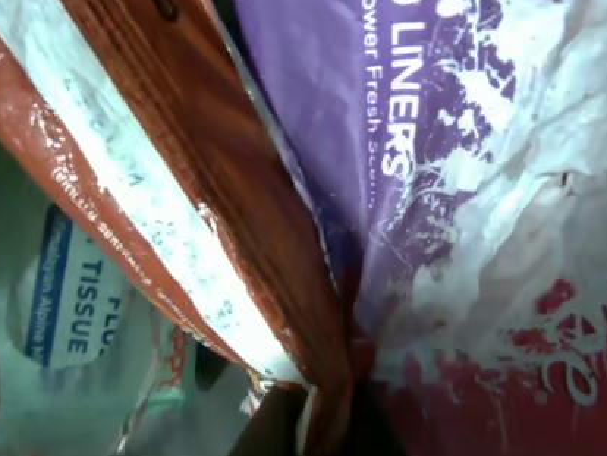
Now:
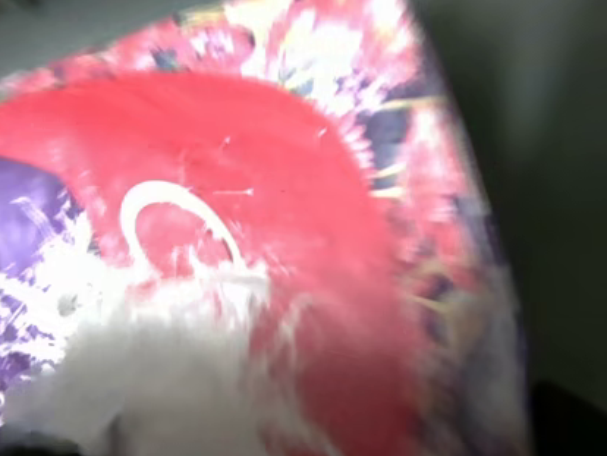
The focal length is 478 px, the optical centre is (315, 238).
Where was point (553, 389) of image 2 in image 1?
on the gripper
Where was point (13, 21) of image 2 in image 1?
out of view
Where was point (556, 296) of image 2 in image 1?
out of view
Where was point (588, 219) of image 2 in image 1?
out of view
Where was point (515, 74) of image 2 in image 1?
out of view
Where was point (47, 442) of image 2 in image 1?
on the gripper
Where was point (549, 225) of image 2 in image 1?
out of view
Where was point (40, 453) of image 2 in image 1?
on the gripper
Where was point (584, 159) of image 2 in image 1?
out of view
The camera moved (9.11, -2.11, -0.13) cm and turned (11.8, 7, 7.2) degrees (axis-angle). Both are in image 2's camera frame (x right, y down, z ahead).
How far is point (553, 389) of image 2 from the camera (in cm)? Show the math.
Same point in image 1: it moves with the camera, so can't triangulate
Depth ≈ 8.7 cm
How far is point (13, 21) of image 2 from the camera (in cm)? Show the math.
Same point in image 1: out of view, so can't triangulate
Depth ≈ 11.9 cm
